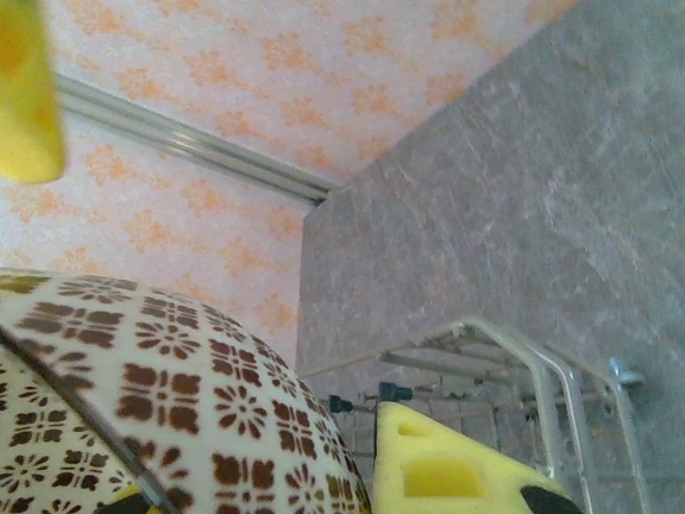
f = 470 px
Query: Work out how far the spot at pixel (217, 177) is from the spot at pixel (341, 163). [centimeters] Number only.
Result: 18.4
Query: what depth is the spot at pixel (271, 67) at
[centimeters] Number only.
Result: 54.2
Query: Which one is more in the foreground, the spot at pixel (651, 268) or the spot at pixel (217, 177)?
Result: spot at pixel (651, 268)
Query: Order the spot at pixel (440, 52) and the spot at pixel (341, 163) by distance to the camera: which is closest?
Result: spot at pixel (440, 52)
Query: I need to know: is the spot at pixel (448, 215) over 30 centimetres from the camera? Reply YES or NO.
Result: YES
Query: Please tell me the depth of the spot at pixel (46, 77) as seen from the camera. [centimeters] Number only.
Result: 9.3
